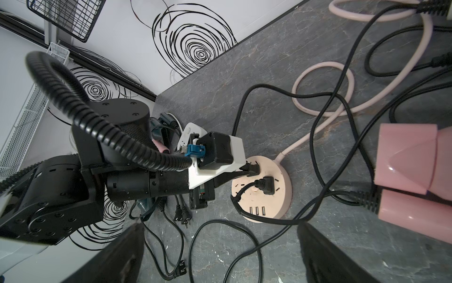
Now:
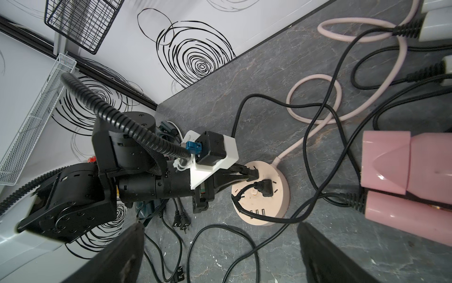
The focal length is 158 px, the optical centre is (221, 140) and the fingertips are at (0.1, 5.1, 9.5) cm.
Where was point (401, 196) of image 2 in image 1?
[421, 196]
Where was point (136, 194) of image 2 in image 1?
[128, 193]
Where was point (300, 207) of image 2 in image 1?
[306, 205]
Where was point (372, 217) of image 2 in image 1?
[386, 218]
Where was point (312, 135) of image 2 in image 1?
[321, 129]
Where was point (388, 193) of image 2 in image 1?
[406, 192]
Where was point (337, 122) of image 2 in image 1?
[349, 114]
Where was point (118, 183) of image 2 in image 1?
[105, 180]
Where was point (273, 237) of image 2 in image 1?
[277, 235]
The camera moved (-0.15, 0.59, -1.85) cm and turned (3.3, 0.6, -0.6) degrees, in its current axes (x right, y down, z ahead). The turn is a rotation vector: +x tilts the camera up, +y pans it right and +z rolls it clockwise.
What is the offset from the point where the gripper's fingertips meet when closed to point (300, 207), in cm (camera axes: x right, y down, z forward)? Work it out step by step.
Match in image 1: (306, 205)
Lens distortion: small
Corrected for the turn = (306, 205) rotated by (-3.3, -0.6, 0.6) degrees = (305, 216)
Parallax in y = 216 − 207 = 9 px, too small to triangulate
Depth ≈ 25.3 cm
Right of the camera ≈ 12.7 cm
Down from the camera ≈ 9.9 cm
Offset = (right, down, depth) − fingertips = (12.7, 9.9, 25.3) − (0.1, 5.1, 9.5) = (12.6, 4.8, 15.8) cm
Between the fingers? no
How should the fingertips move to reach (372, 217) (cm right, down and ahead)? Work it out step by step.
Match in image 1: (386, 218)
Lens distortion: small
Corrected for the turn = (386, 218) rotated by (-3.3, -0.6, 0.6) degrees = (387, 230)
Parallax in x = 387 − 372 = 15 px
Pixels from centre = 387 − 221 = 166 px
Depth = (focal length × move right − pixels from centre × move ahead) ÷ parallax = (158 × (-0.15) − 166 × (-1.85)) ÷ 15 = (-23.7 − (-307.1)) ÷ 15 = 283.4 ÷ 15 = 18.9 cm
Right of the camera ≈ 18.1 cm
Down from the camera ≈ 8.6 cm
Offset = (right, down, depth) − fingertips = (18.1, 8.6, 18.9) − (0.1, 5.1, 9.5) = (18.0, 3.5, 9.4) cm
Between the fingers? no
